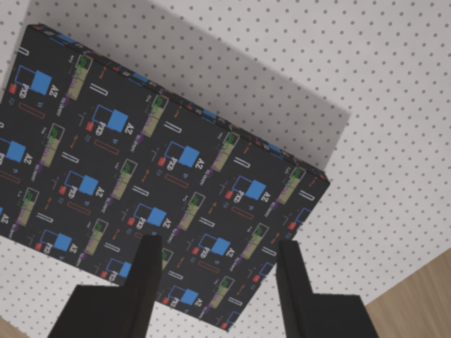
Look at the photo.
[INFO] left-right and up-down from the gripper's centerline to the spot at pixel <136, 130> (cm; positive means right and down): [-5.7, -1.9]
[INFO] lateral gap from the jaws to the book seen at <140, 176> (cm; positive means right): -5.6
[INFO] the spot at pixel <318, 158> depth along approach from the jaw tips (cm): 13.6
